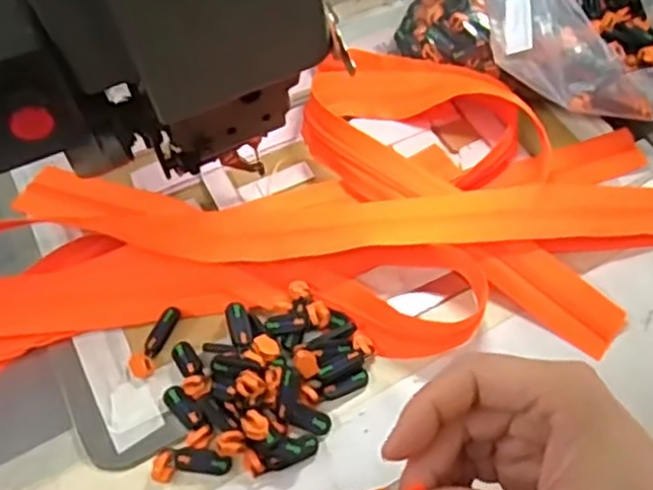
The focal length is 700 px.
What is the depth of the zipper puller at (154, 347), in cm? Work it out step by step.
Edge pixels: (173, 307), (135, 379)
Physical size ≈ 4.2 cm
Apparent size = sqrt((173 - 135)^2 + (379 - 307)^2) = 81 px
Distance from the camera = focal length * physical size / apparent size = 700 * 4.2 / 81 = 36.3 cm
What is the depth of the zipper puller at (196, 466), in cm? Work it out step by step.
Edge pixels: (150, 471), (231, 460)
Physical size ≈ 3.9 cm
Apparent size = sqrt((231 - 150)^2 + (471 - 460)^2) = 82 px
Distance from the camera = focal length * physical size / apparent size = 700 * 3.9 / 82 = 33.3 cm
